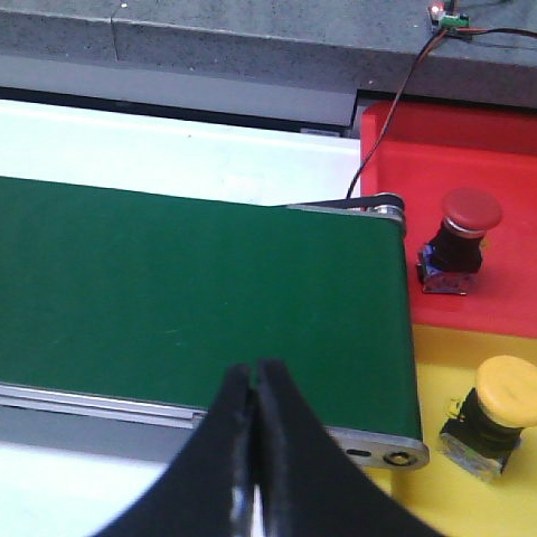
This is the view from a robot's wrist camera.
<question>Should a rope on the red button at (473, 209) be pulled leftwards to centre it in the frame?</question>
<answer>Yes.</answer>
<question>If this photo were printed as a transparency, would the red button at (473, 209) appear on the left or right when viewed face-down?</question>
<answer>Left.</answer>
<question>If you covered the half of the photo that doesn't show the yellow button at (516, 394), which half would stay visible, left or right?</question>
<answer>Right.</answer>
